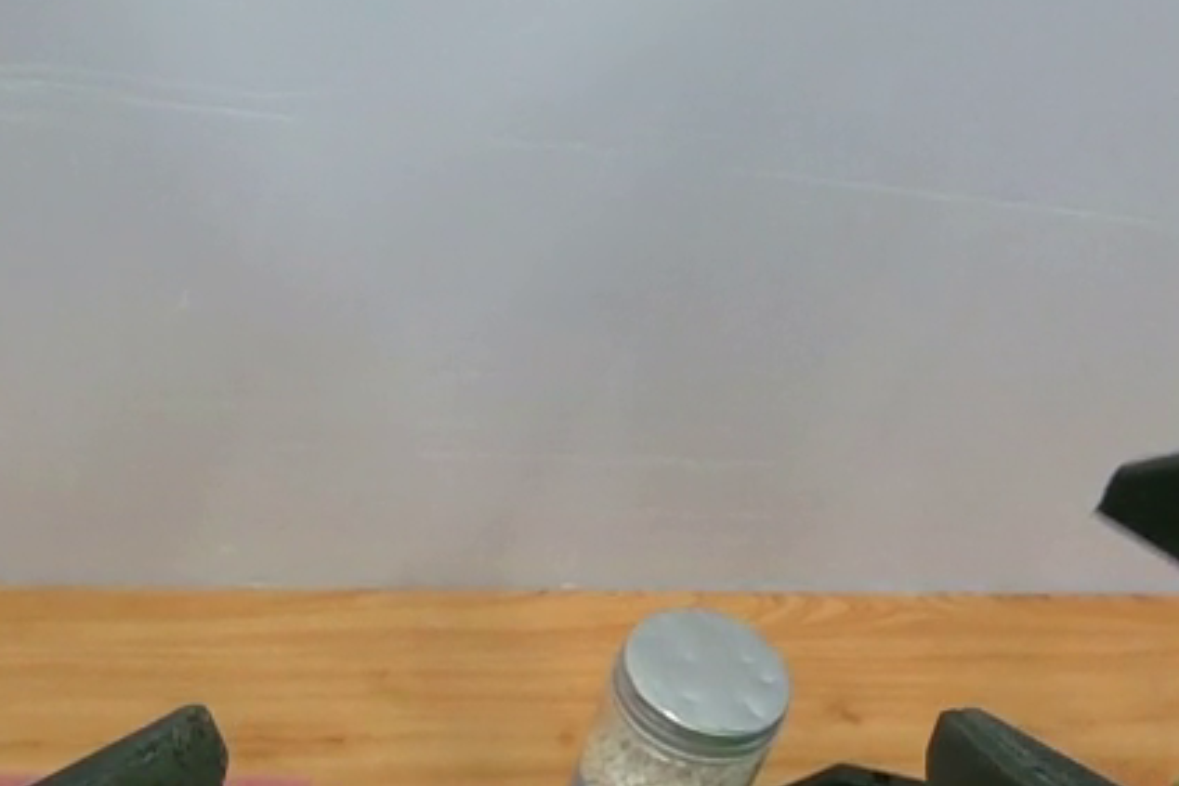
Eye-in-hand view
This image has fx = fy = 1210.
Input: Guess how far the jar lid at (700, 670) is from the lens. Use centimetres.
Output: Close to 39.3cm.
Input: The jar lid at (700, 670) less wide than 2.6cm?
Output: No
